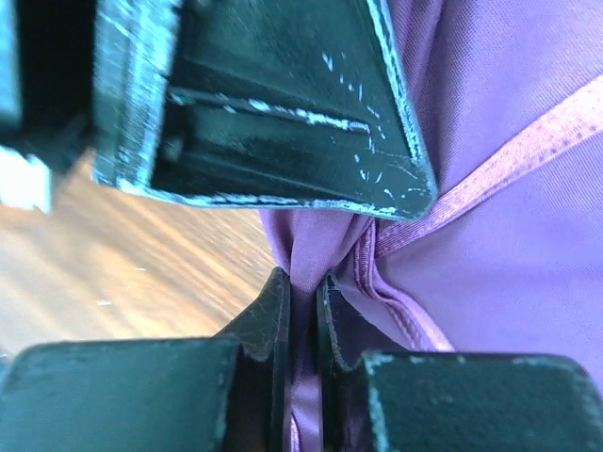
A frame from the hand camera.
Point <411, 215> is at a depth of 10.5 centimetres.
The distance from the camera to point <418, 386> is 3.1 centimetres.
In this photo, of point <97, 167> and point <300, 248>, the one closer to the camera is point <97, 167>.
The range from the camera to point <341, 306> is 10.1 centimetres.
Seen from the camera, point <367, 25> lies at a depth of 7.0 centimetres.
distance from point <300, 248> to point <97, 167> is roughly 6.6 centimetres
